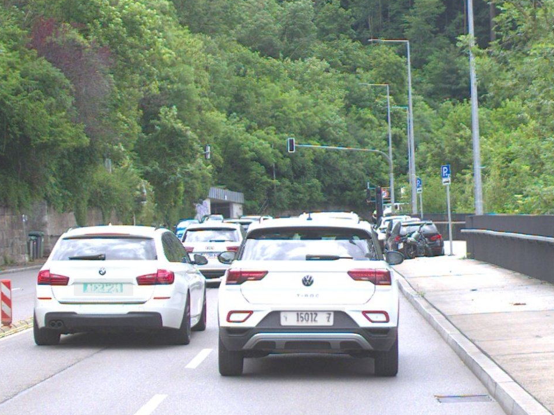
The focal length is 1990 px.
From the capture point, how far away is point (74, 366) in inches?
816

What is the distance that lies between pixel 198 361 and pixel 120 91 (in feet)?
165

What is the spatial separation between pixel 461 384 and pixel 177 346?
19.2 feet

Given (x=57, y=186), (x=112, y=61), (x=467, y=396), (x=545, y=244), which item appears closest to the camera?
(x=467, y=396)

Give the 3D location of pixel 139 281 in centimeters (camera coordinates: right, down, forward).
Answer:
(-159, 84, 2296)

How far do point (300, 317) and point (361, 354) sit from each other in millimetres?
696

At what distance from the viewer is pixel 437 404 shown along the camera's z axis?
16986 mm

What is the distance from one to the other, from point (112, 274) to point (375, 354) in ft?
16.9

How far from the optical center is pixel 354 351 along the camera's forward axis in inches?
729

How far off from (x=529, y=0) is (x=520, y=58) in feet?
4.63

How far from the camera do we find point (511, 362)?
19.7m

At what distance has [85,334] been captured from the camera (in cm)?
2391

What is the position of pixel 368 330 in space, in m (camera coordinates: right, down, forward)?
(0.84, 1.13, 18.47)

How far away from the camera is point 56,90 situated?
6519 centimetres

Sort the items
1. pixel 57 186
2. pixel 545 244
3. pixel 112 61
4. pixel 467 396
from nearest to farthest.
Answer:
1. pixel 467 396
2. pixel 545 244
3. pixel 112 61
4. pixel 57 186

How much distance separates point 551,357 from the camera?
20.0 m

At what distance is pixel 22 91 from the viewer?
216ft

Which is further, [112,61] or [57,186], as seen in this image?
[57,186]

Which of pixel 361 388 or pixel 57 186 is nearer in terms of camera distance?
pixel 361 388

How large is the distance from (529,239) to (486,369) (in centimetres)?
2501

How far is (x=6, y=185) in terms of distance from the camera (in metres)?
67.4

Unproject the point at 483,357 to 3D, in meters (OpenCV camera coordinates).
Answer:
(2.19, 1.59, 21.11)
